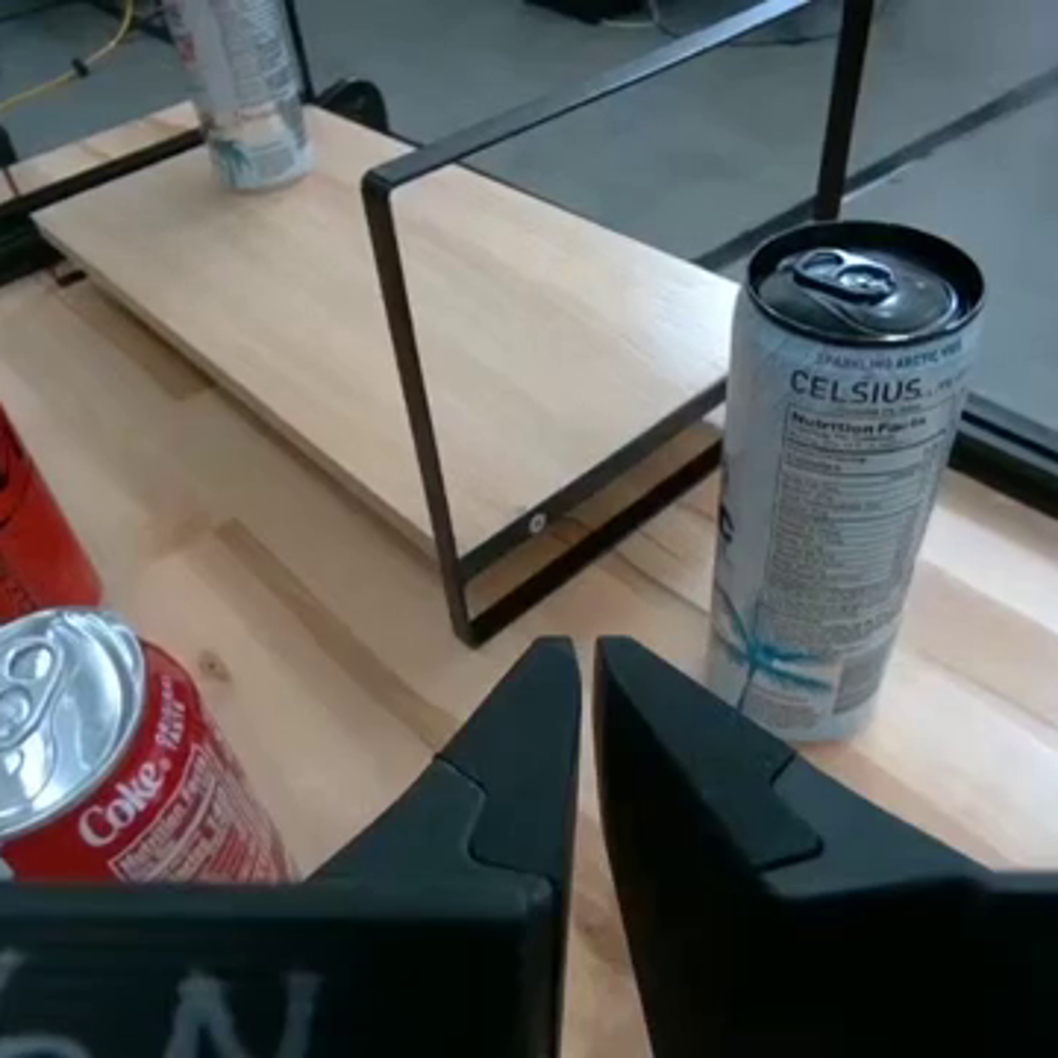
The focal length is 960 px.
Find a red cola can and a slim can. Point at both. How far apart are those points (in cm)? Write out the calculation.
Red cola can: at (60, 768), depth ~ 18.6 cm
Slim can: at (862, 292), depth ~ 21.7 cm
Gap in the image plane ~ 19.6 cm
Depth gap = 21.7 - 18.6 = 3.1 cm
Distance = sqrt(gap in the image plane**2 + depth gap**2) = sqrt(19.6**2 + 3.1**2) = 19.8 cm
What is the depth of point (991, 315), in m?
1.87
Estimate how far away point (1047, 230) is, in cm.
207.1
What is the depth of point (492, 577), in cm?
37.6
